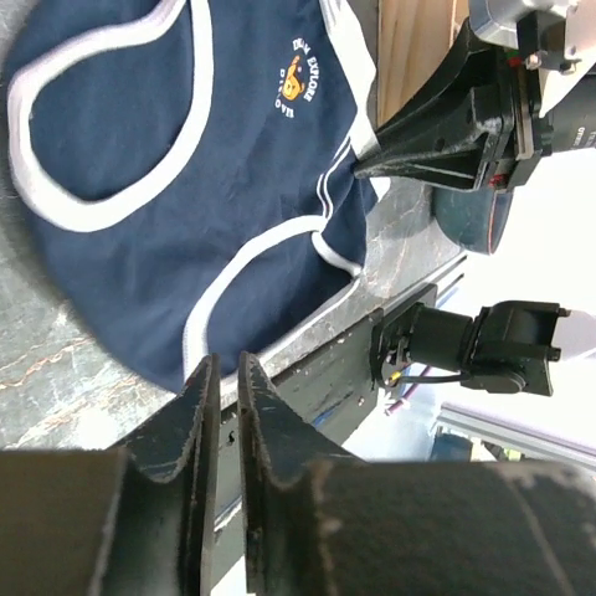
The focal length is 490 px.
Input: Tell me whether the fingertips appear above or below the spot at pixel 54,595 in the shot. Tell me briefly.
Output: In the shot, the fingertips are above the spot at pixel 54,595.
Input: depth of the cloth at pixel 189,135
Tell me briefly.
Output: The depth of the cloth at pixel 189,135 is 20.1 centimetres.
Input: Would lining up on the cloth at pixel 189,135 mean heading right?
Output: no
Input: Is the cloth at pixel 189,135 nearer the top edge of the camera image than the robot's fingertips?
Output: Yes.
